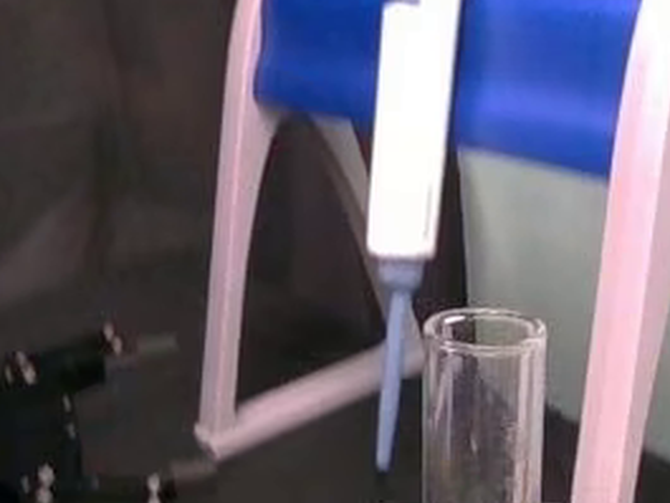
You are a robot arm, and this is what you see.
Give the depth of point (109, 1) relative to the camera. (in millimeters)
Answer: The depth is 837 mm.
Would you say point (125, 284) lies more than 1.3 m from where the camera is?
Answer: no
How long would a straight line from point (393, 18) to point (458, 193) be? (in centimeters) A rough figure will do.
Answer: About 59 cm, straight-line.
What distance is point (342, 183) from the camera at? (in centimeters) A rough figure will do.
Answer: About 61 cm from the camera.
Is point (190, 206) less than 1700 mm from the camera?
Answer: yes
